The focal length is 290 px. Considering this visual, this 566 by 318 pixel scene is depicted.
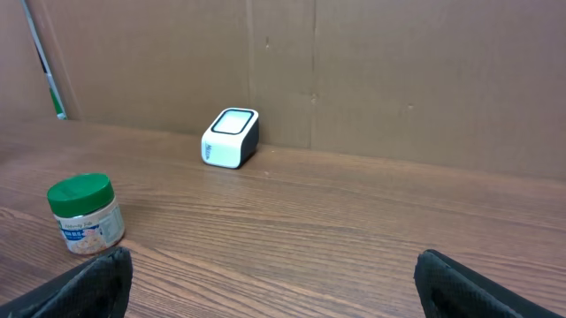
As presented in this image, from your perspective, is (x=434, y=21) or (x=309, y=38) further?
(x=309, y=38)

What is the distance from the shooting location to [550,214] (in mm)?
425

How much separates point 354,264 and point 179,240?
22.7 centimetres

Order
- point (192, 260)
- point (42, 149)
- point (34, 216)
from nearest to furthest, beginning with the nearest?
point (192, 260) → point (34, 216) → point (42, 149)

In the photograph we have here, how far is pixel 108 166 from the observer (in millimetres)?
588

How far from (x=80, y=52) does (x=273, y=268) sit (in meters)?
0.871

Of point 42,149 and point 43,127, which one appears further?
point 43,127

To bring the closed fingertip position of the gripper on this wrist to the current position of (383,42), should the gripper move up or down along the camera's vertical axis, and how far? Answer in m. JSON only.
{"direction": "up", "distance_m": 0.247}

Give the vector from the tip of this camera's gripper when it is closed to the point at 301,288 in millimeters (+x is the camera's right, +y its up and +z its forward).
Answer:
(23, -107, 216)

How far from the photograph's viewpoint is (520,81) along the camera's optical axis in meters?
0.479

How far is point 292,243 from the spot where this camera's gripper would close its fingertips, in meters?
0.291

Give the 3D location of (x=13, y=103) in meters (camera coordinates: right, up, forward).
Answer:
(-0.823, 0.167, 0.877)

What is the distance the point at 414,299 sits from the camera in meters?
0.296

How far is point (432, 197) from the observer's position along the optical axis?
18.54 inches

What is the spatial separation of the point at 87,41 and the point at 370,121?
79.5 cm

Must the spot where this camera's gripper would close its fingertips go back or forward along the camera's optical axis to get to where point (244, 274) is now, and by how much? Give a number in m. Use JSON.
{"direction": "forward", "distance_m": 0.235}

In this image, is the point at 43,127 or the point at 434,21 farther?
the point at 43,127

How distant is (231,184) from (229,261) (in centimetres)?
19.0

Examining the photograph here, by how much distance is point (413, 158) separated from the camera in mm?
592

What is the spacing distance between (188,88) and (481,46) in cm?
61.8

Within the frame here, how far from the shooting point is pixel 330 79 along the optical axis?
585mm

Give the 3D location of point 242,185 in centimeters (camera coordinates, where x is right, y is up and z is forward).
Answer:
(-6.7, -4.9, 51.4)

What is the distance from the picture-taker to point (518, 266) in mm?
335

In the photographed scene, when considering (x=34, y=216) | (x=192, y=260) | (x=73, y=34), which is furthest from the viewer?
(x=73, y=34)

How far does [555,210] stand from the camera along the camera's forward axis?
43.4cm

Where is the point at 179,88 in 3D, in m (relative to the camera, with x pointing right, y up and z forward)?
(-0.257, 0.177, 0.731)
